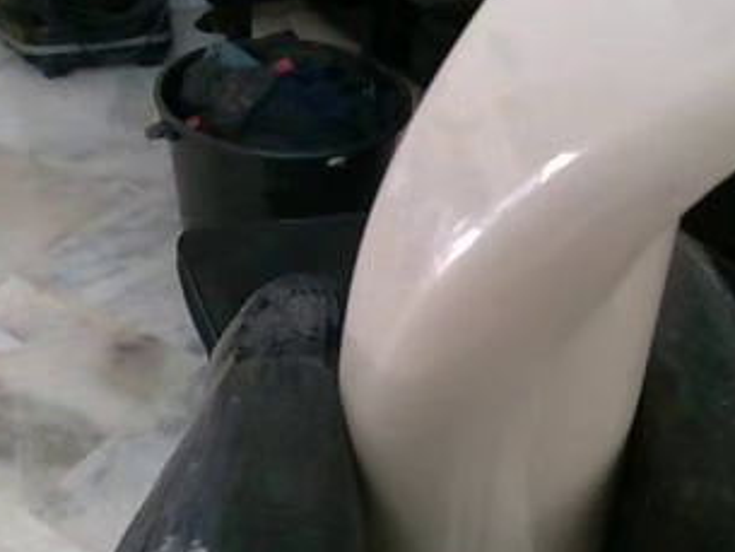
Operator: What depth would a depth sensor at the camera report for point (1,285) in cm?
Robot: 117.4
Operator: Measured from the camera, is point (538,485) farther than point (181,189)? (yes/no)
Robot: No.
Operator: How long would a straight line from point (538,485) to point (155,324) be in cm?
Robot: 110.7
